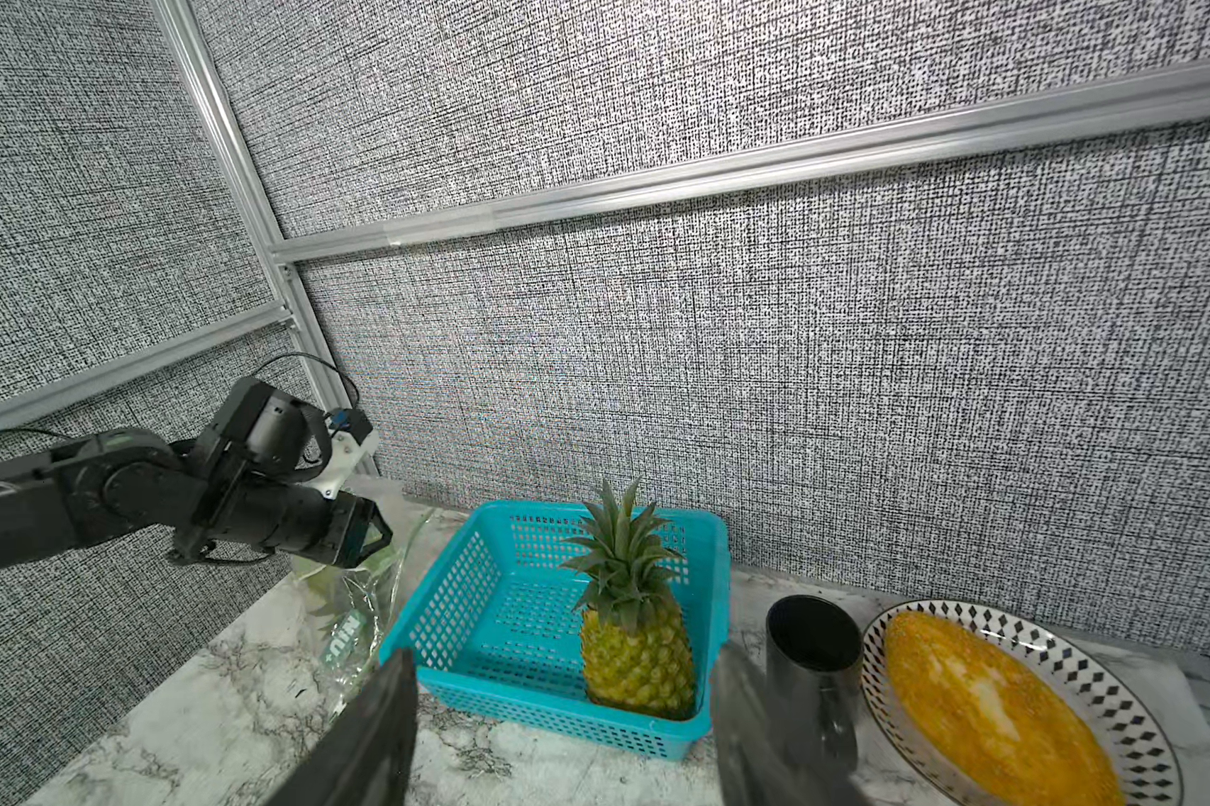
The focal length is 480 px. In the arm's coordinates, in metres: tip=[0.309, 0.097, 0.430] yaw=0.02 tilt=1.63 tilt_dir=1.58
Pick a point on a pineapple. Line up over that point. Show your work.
Pineapple: at (637, 649)
Going straight down, the gripper lands: below the image
Offset right in the image ~ 0.010 m
Offset up in the image ~ 0.244 m
Image right, in the arm's axes = (cos(yaw), sin(yaw)) = (cos(0.02), sin(0.02)) = (1.000, 0.020)
Image up, in the arm's axes = (-sin(yaw), cos(yaw)) = (-0.020, 1.000)
Move = offset right * image right + offset up * image up = 0.010 * (1.000, 0.020) + 0.244 * (-0.020, 1.000) = (0.005, 0.244) m
New position = tip + move = (0.309, 0.097) + (0.005, 0.244) = (0.314, 0.341) m
Length of the move = sqrt(0.005**2 + 0.244**2) = 0.244 m
Lined up already (within 0.02 m)? 0.244 >= 0.02, so no
